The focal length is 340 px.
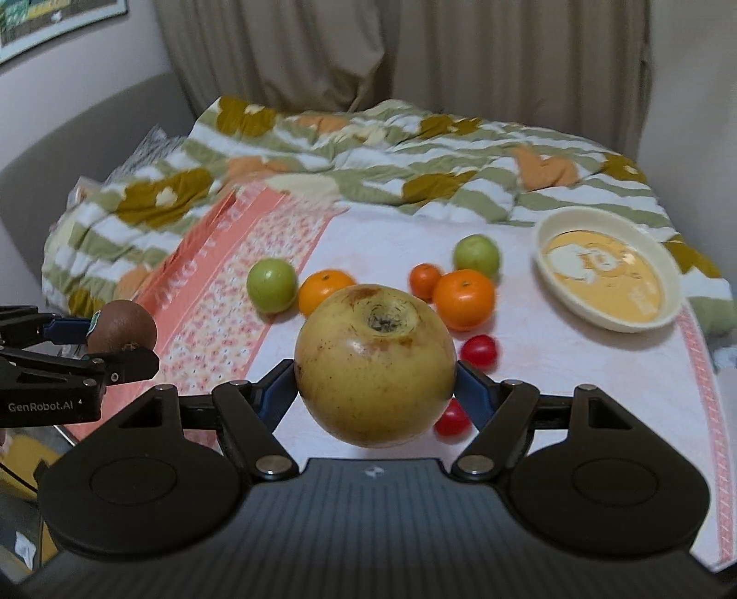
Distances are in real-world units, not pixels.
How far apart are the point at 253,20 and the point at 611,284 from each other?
1.570 metres

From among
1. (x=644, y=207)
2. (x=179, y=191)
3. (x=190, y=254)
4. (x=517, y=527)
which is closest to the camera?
(x=517, y=527)

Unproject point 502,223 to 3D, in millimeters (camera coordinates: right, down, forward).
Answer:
(288, -134, 721)

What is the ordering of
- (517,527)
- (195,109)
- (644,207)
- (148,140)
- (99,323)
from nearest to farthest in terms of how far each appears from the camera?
(517,527) → (99,323) → (644,207) → (148,140) → (195,109)

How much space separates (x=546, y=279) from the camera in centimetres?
32.0

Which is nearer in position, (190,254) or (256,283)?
(256,283)

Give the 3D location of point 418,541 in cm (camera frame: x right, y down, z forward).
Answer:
(0.6, 3.7, 3.9)

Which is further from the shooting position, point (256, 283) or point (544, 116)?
point (544, 116)

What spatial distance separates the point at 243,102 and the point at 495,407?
4.371 feet

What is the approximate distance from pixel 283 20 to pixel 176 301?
1315 mm

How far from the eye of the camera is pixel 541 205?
788 mm

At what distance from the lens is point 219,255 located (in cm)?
42.9

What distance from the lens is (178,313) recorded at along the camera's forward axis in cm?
36.1

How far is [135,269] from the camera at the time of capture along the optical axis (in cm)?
74.7

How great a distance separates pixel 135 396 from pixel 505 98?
154.1 centimetres

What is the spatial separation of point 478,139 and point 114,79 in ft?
5.059

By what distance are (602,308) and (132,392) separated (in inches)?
19.66

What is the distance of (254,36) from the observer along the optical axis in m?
1.140

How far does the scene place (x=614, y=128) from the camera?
1.135 meters

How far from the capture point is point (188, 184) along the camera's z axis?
3.084 ft

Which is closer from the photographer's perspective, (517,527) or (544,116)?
(517,527)

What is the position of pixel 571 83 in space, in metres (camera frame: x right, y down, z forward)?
(0.833, -0.840, 1.086)

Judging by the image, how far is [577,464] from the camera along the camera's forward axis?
5.0 cm
